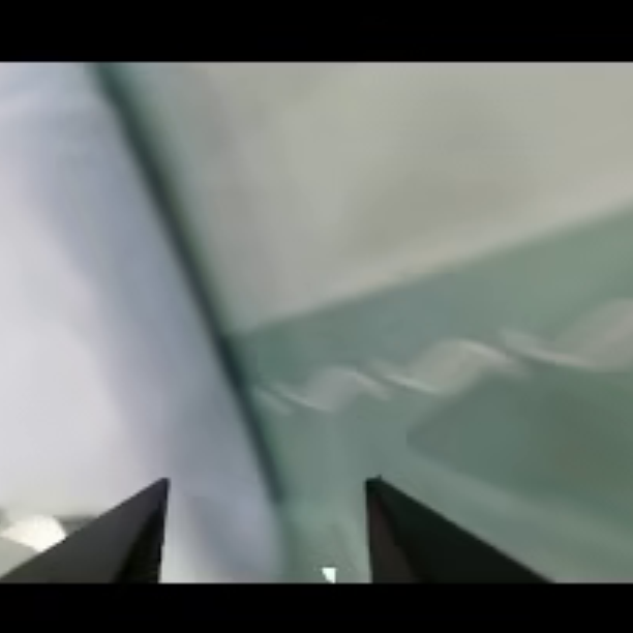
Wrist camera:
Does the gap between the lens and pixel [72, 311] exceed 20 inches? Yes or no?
no
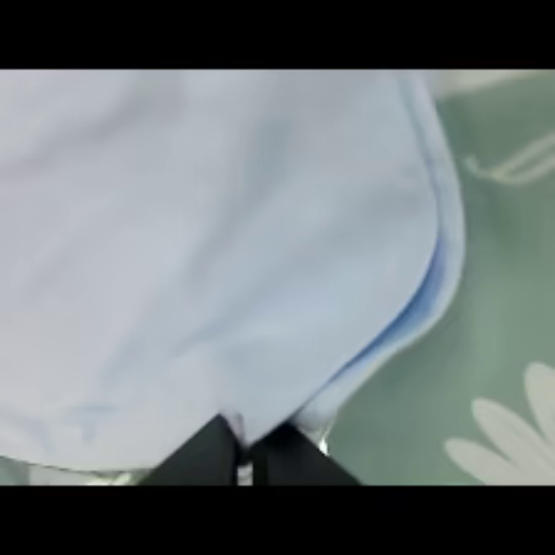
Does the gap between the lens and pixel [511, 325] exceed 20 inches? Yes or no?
no
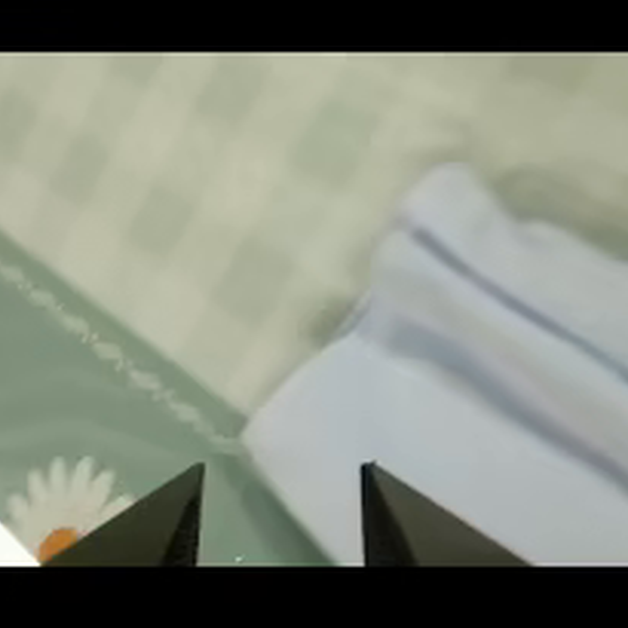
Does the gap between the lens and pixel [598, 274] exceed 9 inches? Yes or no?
yes
